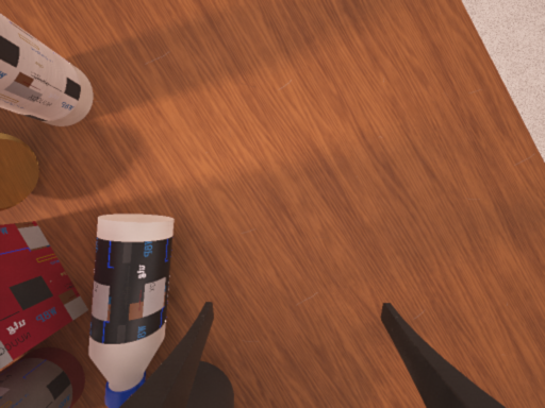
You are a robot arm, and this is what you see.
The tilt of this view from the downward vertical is 4°.
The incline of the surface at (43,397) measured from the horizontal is 90°.
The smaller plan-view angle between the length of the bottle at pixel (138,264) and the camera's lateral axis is 85°.
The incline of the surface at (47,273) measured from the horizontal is 90°.
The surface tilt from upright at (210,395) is 3°.
